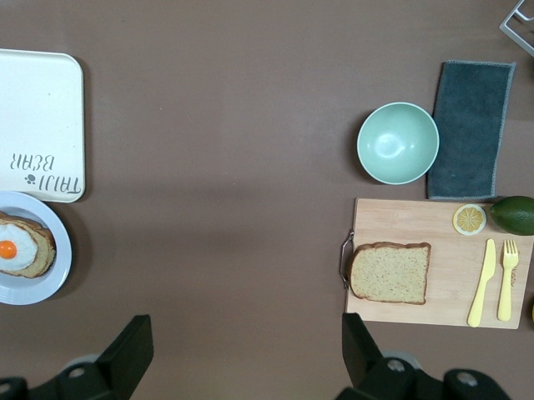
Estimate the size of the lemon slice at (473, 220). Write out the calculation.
True size ≈ 5.8 cm
Opposite edges: (453, 220), (486, 220)
Size in the image = 486 - 453 = 33 px
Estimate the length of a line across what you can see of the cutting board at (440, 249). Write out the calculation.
True size ≈ 23.5 cm
Opposite edges: (436, 324), (444, 203)
Size in the image = sqrt((444 - 436)^2 + (324 - 203)^2) = 121 px
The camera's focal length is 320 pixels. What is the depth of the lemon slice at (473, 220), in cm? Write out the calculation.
Depth = focal length * true size / size in the image = 320 * 5.8 / 33 = 56.2 cm
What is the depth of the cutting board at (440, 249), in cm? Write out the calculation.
Depth = focal length * true size / size in the image = 320 * 23.5 / 121 = 62.1 cm
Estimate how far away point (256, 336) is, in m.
0.637
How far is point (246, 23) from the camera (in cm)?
54.6
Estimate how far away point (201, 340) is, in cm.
64.2
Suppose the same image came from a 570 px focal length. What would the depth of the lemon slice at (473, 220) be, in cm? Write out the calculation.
Depth = focal length * true size / size in the image = 570 * 5.8 / 33 = 100.2 cm
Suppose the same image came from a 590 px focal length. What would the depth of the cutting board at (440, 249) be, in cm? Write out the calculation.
Depth = focal length * true size / size in the image = 590 * 23.5 / 121 = 114.6 cm
